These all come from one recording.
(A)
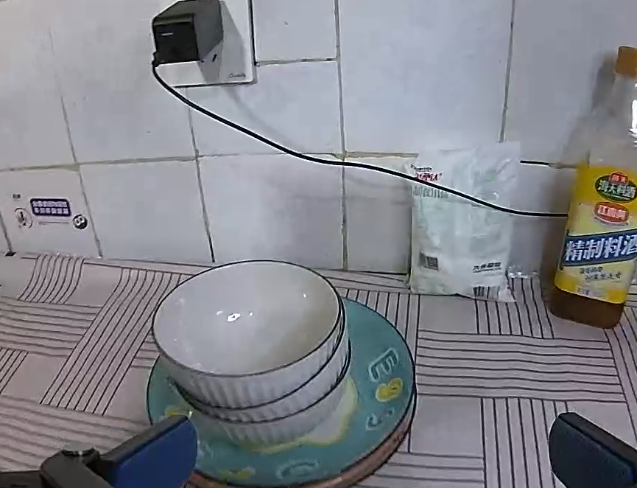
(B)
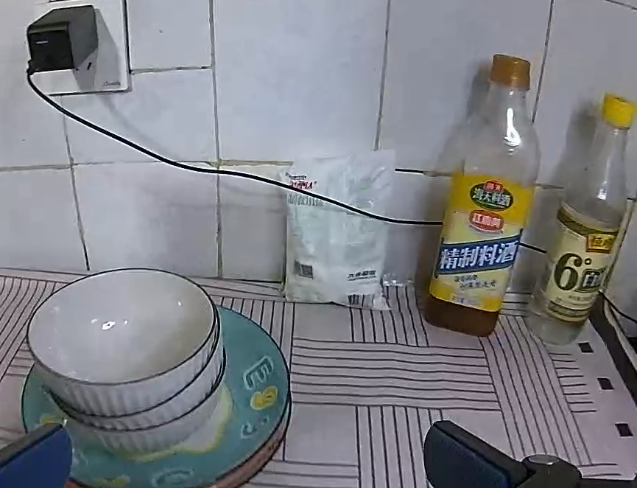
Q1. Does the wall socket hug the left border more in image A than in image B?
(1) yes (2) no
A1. 2

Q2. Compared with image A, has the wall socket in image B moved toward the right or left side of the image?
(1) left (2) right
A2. 1

